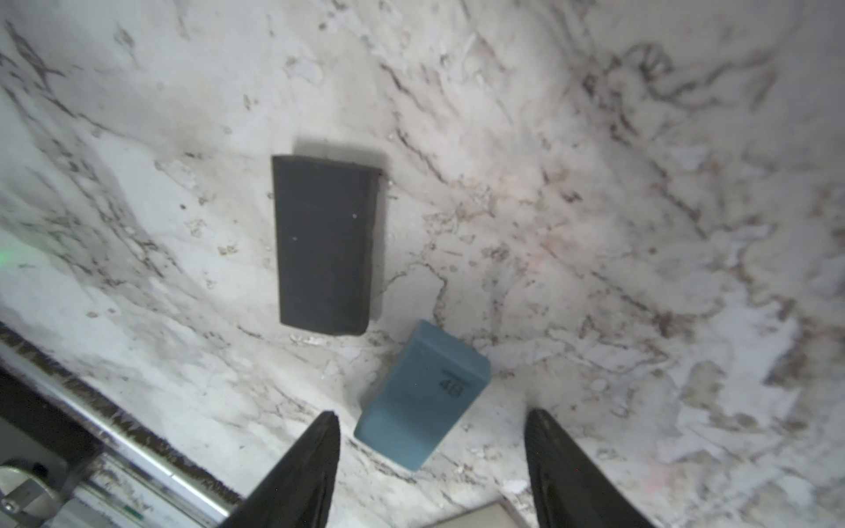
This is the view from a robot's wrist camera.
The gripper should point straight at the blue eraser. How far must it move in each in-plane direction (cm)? Move 0.3 centimeters right and 2.2 centimeters up to align with the blue eraser.
